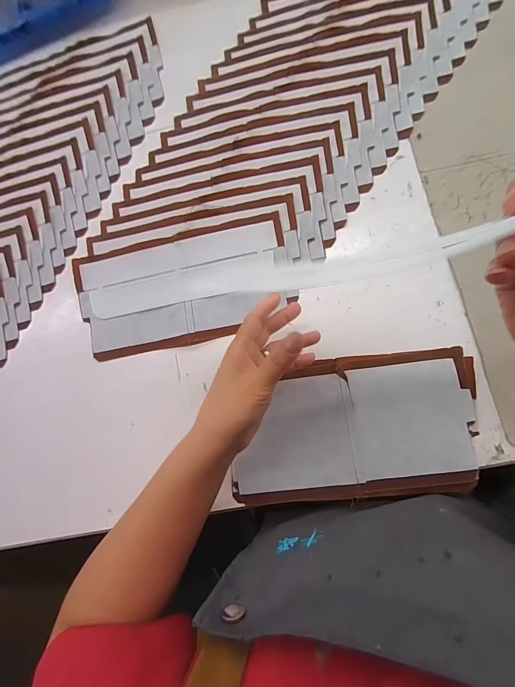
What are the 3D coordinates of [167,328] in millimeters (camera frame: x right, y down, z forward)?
(-101, -16, 355)

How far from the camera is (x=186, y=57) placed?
1.310 feet

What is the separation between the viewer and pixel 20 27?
41.1cm

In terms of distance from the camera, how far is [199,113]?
15.21 inches

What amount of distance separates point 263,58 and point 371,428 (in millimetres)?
446

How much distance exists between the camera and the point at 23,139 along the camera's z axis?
0.400m

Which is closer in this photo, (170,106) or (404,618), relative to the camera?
(404,618)

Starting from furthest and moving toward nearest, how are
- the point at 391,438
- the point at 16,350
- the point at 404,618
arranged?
1. the point at 16,350
2. the point at 391,438
3. the point at 404,618

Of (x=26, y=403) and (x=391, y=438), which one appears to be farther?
(x=26, y=403)

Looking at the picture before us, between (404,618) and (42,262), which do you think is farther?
(42,262)

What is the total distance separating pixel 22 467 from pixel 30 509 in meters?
0.052

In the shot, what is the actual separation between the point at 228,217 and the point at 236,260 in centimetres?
5.1

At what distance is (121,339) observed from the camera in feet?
1.202

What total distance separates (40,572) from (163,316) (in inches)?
16.36

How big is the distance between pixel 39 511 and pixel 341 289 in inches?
17.77

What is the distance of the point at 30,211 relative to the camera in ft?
1.275

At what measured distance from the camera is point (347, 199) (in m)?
0.356

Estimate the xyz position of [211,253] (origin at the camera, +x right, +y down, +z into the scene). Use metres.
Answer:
(-0.052, -0.102, 0.359)

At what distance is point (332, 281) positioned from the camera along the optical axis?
0.348m

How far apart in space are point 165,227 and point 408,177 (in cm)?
27.8

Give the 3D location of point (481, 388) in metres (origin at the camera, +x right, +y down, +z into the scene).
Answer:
(0.218, 0.044, 0.309)

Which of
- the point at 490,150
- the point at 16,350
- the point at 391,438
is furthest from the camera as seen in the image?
the point at 16,350

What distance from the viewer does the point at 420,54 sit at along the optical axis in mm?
365
